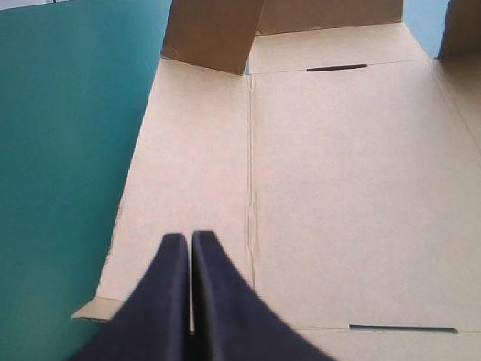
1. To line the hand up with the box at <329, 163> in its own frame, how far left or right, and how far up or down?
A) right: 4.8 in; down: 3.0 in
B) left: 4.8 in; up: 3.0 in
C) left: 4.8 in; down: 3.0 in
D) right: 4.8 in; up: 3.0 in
A) right: 4.8 in; down: 3.0 in
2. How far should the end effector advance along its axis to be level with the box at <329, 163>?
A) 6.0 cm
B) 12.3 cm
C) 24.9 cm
C) 24.9 cm
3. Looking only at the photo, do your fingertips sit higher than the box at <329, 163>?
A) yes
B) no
B) no
